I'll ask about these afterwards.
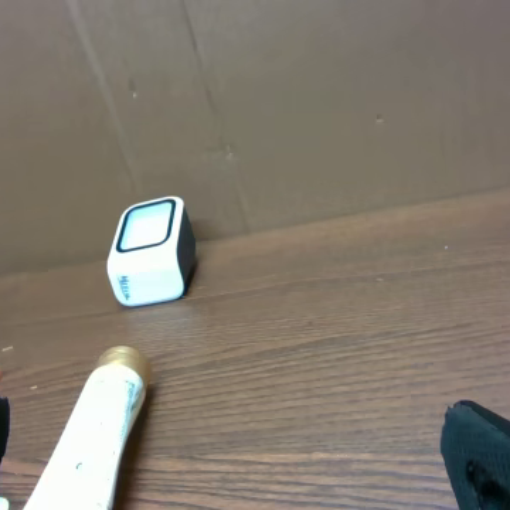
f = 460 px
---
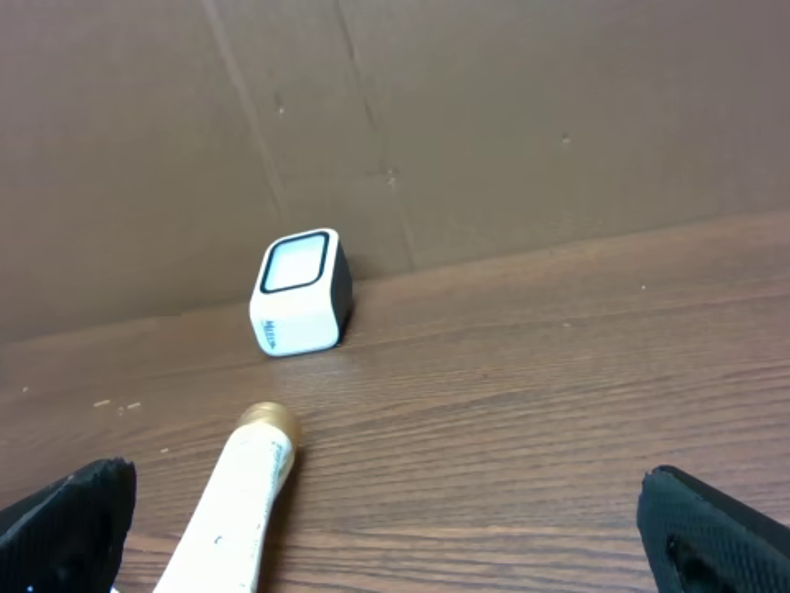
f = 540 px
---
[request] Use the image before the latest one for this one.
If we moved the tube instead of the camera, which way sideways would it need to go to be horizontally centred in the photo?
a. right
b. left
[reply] a. right
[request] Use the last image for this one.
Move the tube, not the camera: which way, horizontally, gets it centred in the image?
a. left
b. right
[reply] b. right
